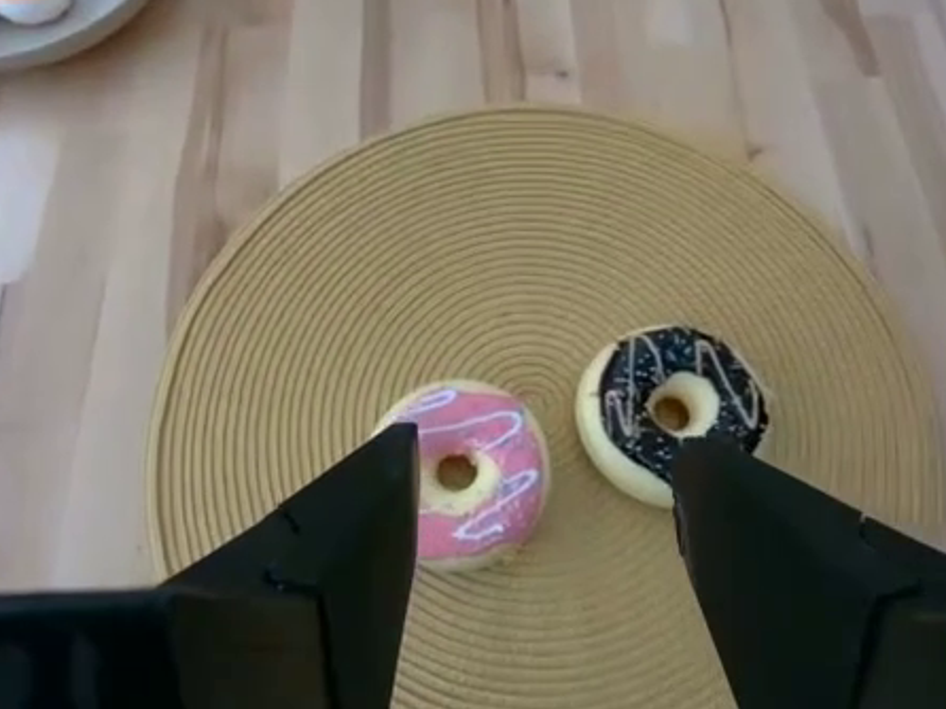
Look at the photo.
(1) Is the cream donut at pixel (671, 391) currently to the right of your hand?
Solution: yes
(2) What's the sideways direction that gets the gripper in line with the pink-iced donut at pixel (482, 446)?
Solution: left
